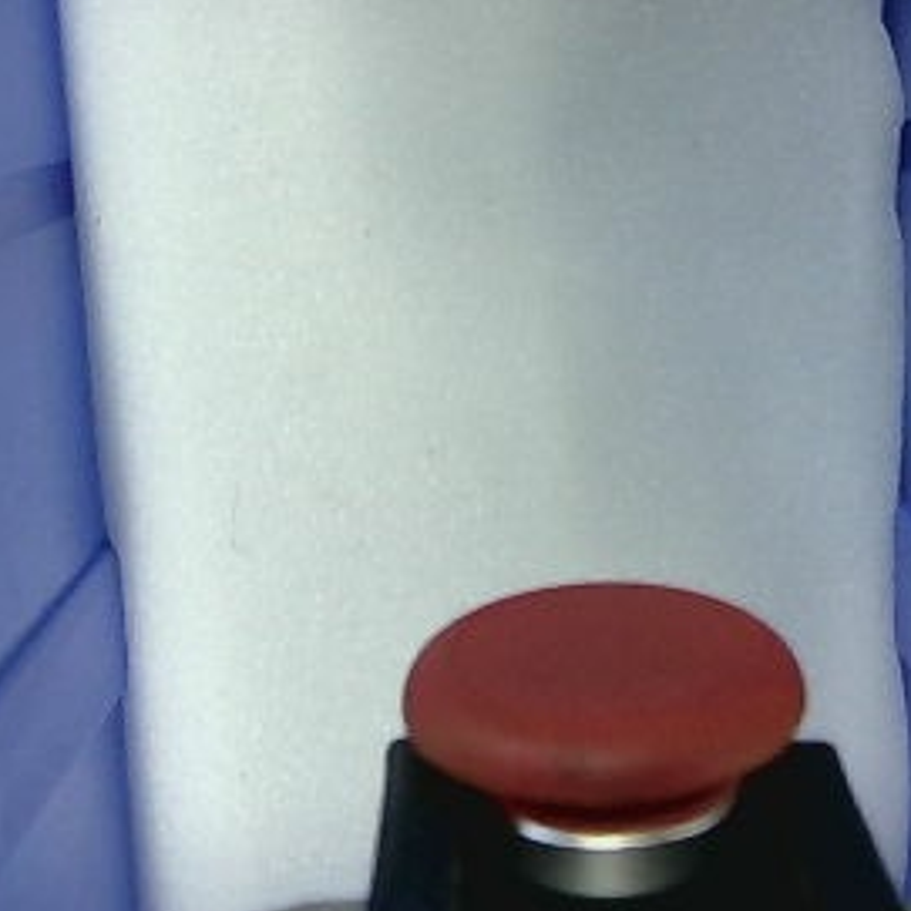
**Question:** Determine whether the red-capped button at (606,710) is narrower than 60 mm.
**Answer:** Yes

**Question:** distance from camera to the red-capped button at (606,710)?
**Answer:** 137 mm

